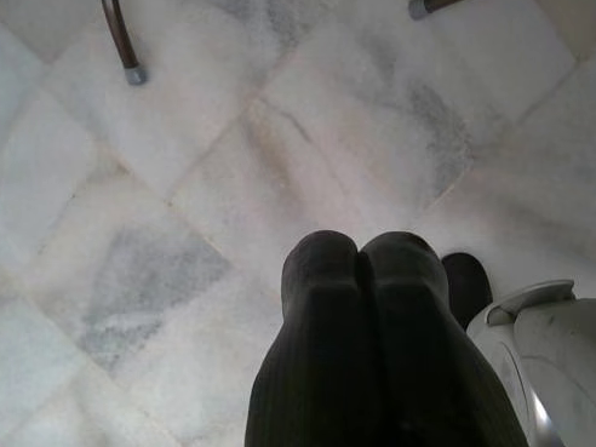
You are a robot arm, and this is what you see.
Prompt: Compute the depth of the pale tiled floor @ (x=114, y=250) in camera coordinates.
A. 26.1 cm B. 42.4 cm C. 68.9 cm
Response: C

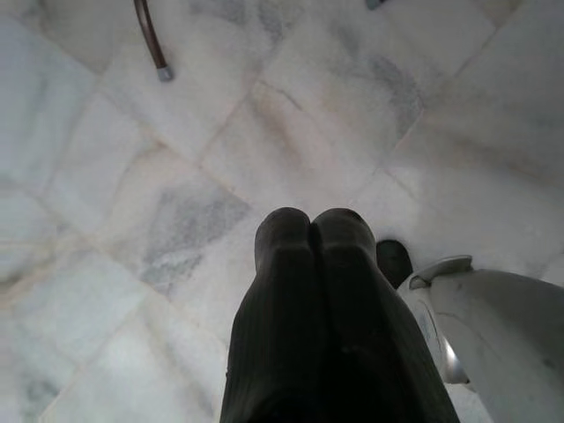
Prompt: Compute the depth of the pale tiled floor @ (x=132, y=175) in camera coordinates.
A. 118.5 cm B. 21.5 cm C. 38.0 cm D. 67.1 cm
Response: D

